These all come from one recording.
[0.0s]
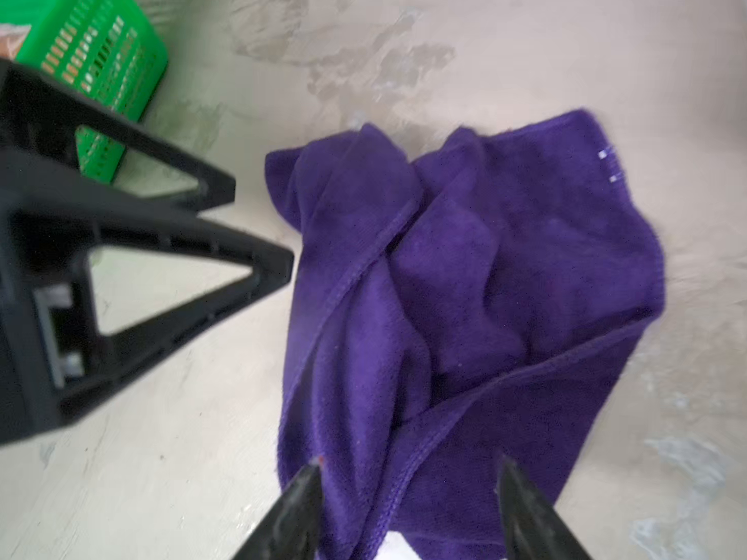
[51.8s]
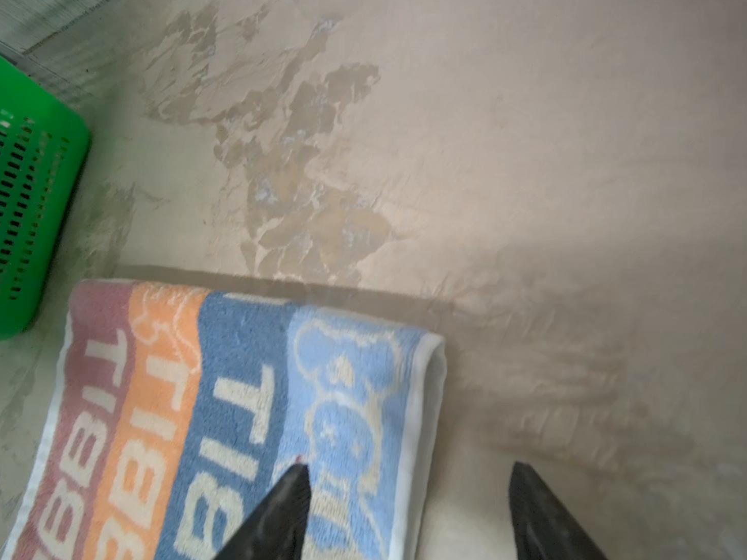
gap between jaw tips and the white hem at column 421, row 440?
The straight-line distance between the gripper tips and the white hem at column 421, row 440 is 3.0 centimeters.
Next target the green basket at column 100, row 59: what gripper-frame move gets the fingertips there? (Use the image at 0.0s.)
Along the gripper's own axes, the green basket at column 100, row 59 is offset from the fingertips by 26.0 centimeters to the left, 12.1 centimeters up and 28.8 centimeters forward.
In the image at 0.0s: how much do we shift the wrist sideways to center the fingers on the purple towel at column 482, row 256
The left-right offset of the purple towel at column 482, row 256 with respect to the end effector is 3.9 centimeters to the right.
